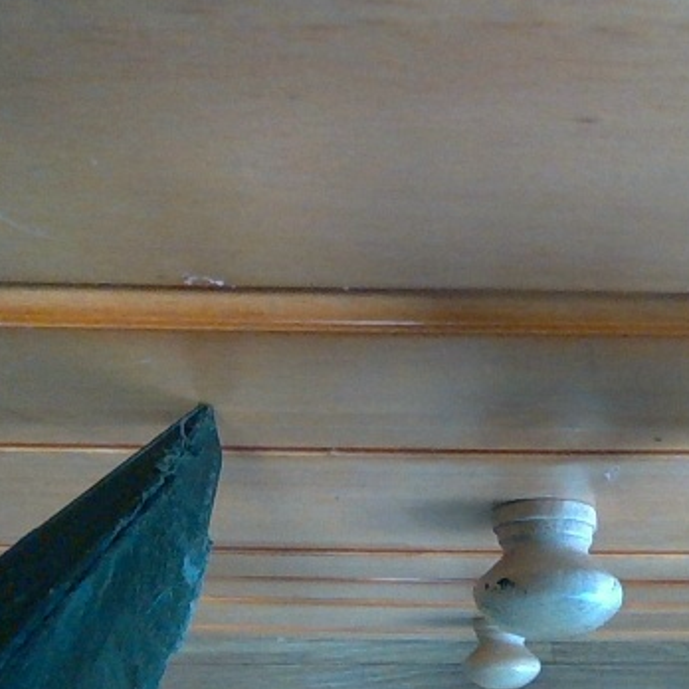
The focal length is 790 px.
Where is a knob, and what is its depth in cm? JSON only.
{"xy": [547, 579], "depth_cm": 12.8}
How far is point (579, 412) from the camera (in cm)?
10.1
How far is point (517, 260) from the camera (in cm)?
7.3
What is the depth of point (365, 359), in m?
0.087
